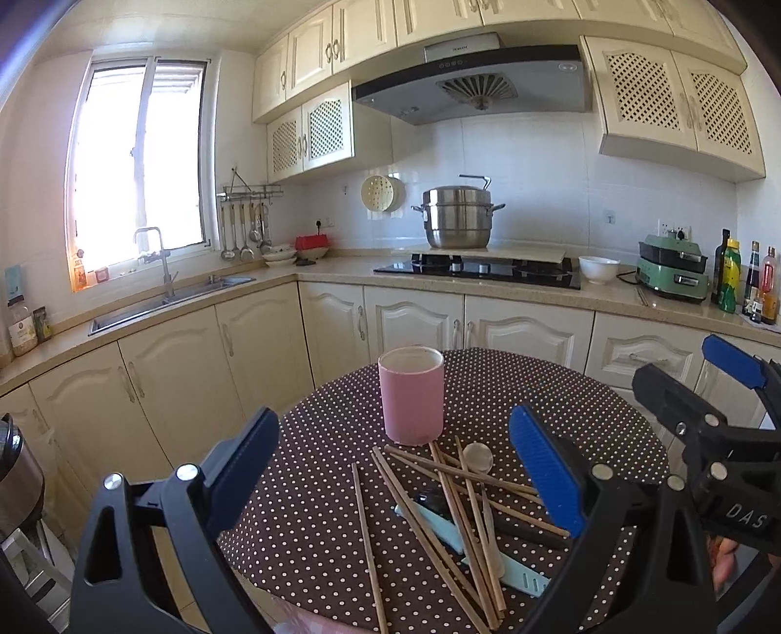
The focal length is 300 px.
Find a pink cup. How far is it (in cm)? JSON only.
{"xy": [405, 377], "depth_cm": 33.3}
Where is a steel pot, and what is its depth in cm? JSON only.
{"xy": [457, 212], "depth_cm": 103.1}
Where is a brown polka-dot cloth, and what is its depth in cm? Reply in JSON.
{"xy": [297, 542], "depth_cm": 22.4}
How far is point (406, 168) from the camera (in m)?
1.457
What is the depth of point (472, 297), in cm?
88.4
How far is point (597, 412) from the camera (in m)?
0.365
